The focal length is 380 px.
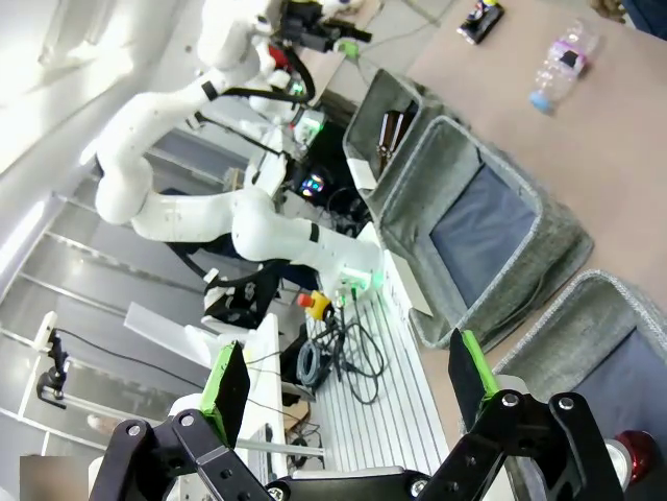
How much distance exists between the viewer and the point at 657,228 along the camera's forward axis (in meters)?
0.298

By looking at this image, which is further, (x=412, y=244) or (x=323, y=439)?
(x=323, y=439)

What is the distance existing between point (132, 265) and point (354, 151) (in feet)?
11.645

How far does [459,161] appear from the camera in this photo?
0.581 meters

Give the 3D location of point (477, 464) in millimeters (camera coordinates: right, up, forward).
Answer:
(35, -51, 79)

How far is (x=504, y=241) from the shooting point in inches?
19.27

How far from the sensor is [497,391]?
109mm

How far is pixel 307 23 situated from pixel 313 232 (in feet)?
1.729

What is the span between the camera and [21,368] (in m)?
2.142

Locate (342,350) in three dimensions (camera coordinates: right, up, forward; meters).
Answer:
(0.022, -0.249, 1.014)

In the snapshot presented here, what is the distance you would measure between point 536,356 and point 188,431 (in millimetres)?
346

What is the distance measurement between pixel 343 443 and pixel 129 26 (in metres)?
4.312

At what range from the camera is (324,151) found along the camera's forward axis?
84.06 inches

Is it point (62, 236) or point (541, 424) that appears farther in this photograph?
point (62, 236)

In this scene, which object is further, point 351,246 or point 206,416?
point 351,246

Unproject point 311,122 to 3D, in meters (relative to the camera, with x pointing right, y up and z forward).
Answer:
(-0.124, 0.727, 1.954)

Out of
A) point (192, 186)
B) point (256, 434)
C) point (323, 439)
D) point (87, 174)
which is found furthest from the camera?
point (192, 186)

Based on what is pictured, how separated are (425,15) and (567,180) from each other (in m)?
2.512

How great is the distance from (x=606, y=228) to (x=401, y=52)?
8.242ft

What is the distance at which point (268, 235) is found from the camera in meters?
0.925

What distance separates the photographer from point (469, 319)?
0.397 meters

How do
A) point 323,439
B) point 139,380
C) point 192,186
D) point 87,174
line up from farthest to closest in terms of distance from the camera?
1. point 192,186
2. point 87,174
3. point 139,380
4. point 323,439

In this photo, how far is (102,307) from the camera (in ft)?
10.101
